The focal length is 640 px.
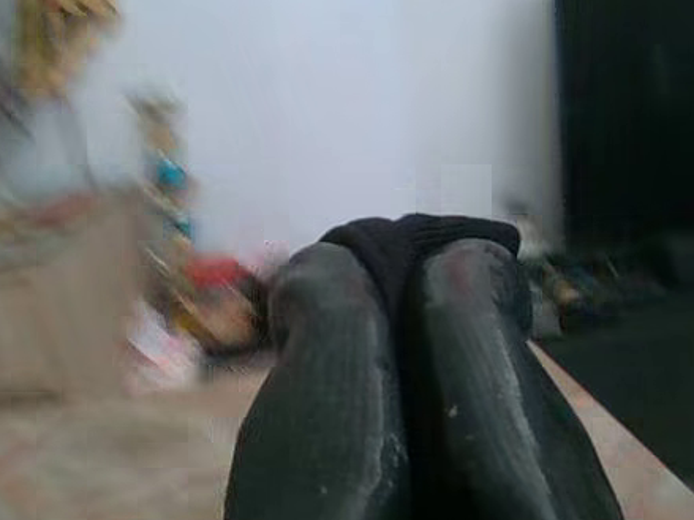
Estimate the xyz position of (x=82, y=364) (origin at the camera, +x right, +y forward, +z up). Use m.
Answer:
(-0.345, 0.827, -0.137)

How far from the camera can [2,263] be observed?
77.8 cm

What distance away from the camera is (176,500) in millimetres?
483

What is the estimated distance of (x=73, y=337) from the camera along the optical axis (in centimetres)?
81.5

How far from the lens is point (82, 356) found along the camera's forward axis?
32.61 inches

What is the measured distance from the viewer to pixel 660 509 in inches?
16.14

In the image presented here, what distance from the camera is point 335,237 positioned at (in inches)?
3.92

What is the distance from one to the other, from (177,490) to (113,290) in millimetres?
520

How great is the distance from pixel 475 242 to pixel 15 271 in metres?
0.81

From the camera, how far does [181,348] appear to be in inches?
40.96

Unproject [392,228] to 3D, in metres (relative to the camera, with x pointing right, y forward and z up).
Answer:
(0.008, 0.106, 0.005)

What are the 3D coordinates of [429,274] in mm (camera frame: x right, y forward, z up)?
(11, 86, -2)

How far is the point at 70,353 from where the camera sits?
80.8 cm

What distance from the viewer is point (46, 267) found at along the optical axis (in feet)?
2.56

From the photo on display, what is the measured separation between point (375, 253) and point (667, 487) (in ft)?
1.41
